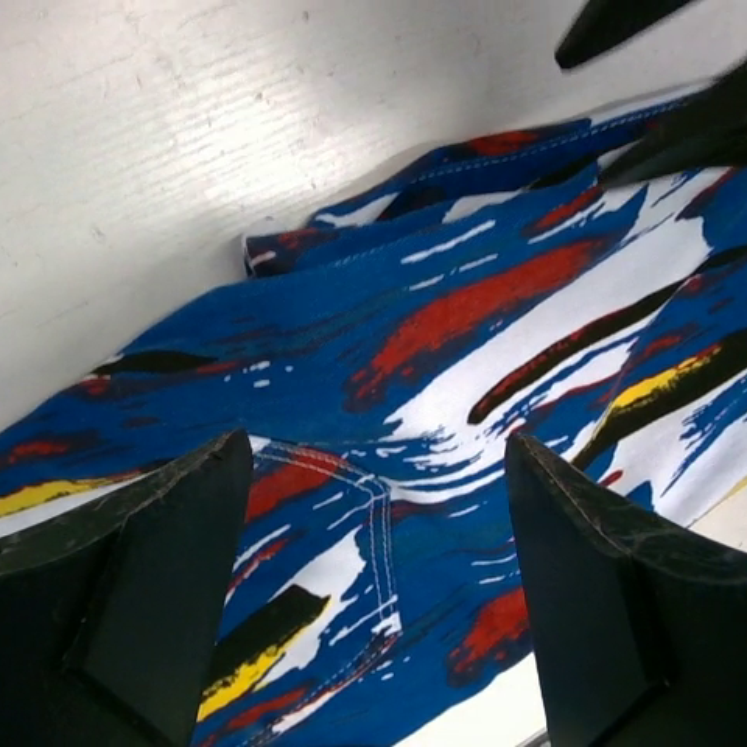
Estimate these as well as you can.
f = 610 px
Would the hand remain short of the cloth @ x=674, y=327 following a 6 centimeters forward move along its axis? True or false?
true
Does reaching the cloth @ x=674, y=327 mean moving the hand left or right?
right
